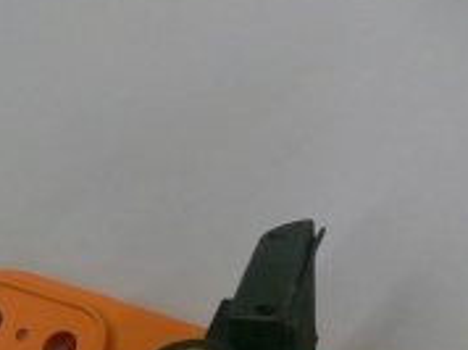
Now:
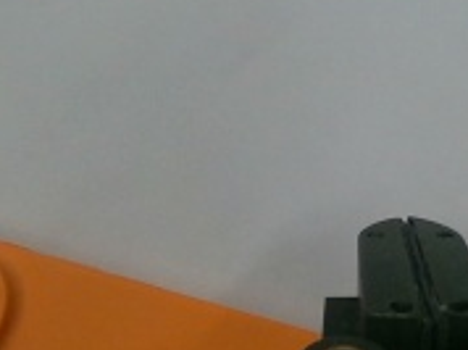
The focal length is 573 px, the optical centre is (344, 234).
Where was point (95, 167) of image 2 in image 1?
[170, 235]
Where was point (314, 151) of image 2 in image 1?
[349, 227]
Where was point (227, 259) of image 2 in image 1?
hidden
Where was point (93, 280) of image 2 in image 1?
[174, 326]
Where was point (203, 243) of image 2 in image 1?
hidden
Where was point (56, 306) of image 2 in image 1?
[144, 346]
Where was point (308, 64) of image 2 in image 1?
[344, 156]
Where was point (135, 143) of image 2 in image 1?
[202, 217]
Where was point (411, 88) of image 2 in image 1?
[428, 177]
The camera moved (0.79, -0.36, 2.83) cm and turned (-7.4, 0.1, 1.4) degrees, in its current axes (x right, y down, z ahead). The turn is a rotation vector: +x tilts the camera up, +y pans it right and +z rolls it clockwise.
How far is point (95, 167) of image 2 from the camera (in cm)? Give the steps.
Match in image 1: (170, 235)
Lens distortion: small
With the camera's turn undone = (170, 235) rotated by (7.4, -0.1, -1.4) degrees = (167, 165)
Disparity in x = 167 - 95 = 72 px
Pixels from centre = 167 - 344 = -177 px
Depth = (focal length × move right - pixels from centre × move ahead) / disparity = (573 × 0.79 - (-177) × 2.83) / 72 = (452.67 - (-500.91)) / 72 = 953.58 / 72 = 13.2 cm
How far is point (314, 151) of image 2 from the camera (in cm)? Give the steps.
Match in image 1: (349, 227)
Lens distortion: small
With the camera's turn undone = (349, 227) rotated by (7.4, -0.1, -1.4) degrees = (347, 152)
Disparity in x = 347 - 314 = 33 px
Pixels from centre = 347 - 344 = 3 px
Depth = (focal length × move right - pixels from centre × move ahead) / disparity = (573 × 0.79 - 3 × 2.83) / 33 = (452.67 - 8.49) / 33 = 444.18 / 33 = 13.5 cm
